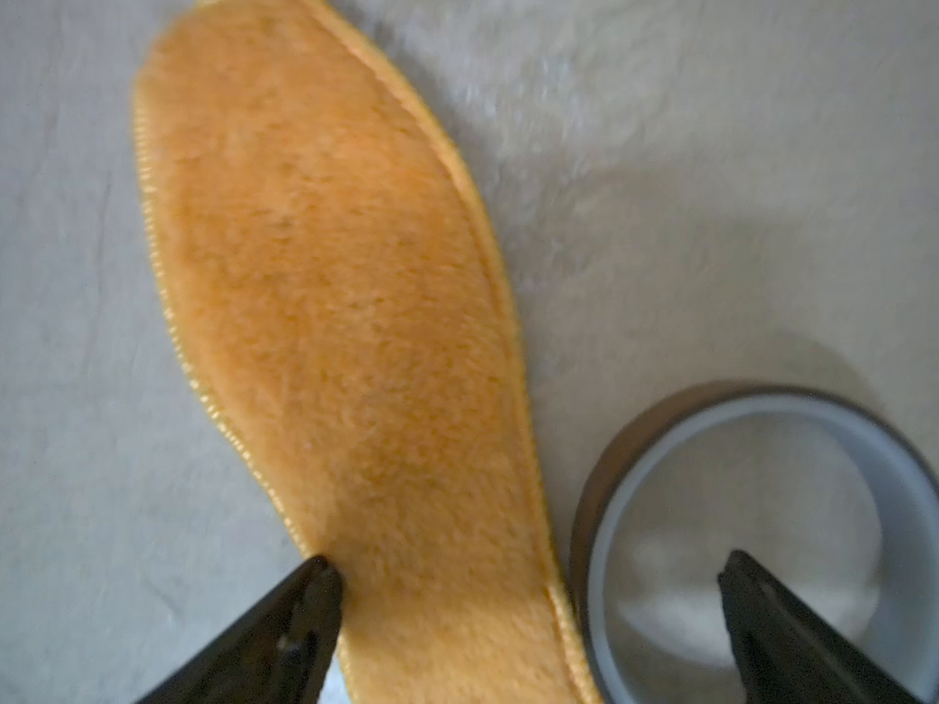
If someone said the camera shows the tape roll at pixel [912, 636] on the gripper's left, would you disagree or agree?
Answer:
disagree
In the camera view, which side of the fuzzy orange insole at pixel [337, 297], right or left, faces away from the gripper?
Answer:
left
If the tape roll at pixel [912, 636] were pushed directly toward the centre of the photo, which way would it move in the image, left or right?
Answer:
left
